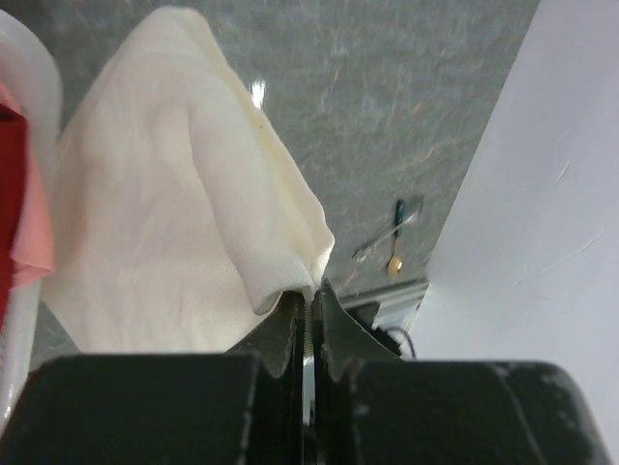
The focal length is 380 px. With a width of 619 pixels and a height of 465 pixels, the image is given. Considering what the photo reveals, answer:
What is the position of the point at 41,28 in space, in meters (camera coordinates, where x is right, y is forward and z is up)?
(-0.207, 0.284, 0.155)

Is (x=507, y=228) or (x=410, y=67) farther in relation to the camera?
(x=507, y=228)

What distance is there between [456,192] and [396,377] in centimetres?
88.4

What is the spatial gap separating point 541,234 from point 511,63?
1.155 ft

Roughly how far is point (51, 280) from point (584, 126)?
858 mm

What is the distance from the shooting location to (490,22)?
64.6 centimetres

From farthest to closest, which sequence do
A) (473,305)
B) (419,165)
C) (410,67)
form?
(473,305), (419,165), (410,67)

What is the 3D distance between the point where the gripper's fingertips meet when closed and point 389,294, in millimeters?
747

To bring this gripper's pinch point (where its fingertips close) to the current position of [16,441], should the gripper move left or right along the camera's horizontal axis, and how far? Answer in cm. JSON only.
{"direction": "left", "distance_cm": 2.2}

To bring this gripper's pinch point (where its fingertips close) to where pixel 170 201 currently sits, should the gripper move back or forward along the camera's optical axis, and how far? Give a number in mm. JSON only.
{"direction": "forward", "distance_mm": 115}

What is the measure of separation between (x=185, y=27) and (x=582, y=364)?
87.3 cm

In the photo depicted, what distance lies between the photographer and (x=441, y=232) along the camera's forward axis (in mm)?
923

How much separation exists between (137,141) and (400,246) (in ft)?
2.08

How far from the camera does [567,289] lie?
29.35 inches

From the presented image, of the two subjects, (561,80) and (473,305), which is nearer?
(561,80)

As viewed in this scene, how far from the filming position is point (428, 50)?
1.890 feet

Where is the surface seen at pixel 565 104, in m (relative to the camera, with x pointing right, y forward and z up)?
(0.485, 0.727, 0.252)

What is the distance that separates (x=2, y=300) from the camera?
256mm

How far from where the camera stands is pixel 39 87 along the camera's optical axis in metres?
0.22

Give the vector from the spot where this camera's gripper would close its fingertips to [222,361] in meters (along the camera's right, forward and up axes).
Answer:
(-0.007, -0.115, 0.007)

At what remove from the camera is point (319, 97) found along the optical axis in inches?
19.00

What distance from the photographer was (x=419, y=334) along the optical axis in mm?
1014

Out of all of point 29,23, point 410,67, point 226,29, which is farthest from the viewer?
point 410,67

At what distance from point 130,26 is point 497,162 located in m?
0.75

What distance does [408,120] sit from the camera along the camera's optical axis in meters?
0.62

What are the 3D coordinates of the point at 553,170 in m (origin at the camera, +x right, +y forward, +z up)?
(0.474, 0.747, 0.128)
